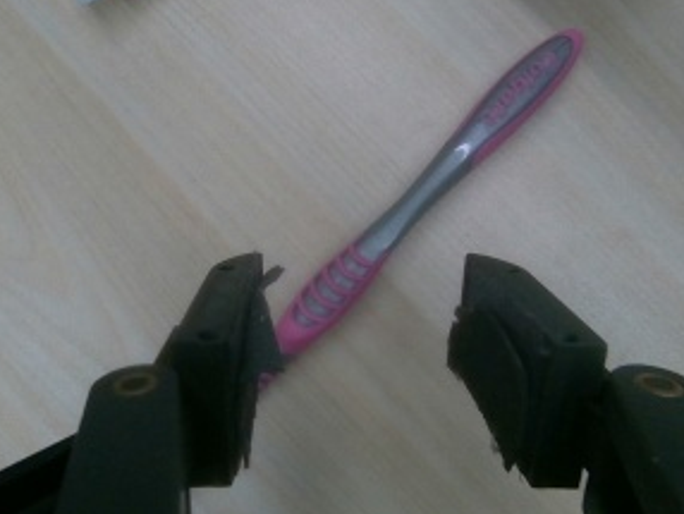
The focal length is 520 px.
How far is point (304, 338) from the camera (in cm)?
14.0
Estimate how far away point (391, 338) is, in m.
0.147
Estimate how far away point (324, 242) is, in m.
0.149
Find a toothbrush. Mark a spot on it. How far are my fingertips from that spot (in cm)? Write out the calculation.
Where the fingertips would meet: at (355, 288), depth ≈ 11.2 cm
Toothbrush: at (336, 288), depth ≈ 13.8 cm
Ahead = object depth - fingertip depth = 13.8 - 11.2 = 2.6 cm
Right of the fingertips ≈ -0.3 cm
Down from the fingertips ≈ 0.2 cm
Total distance = sqrt(ahead^2 + right^2 + down^2) = sqrt(2.6^2 + (-0.3)^2 + 0.2^2) = 2.6 cm
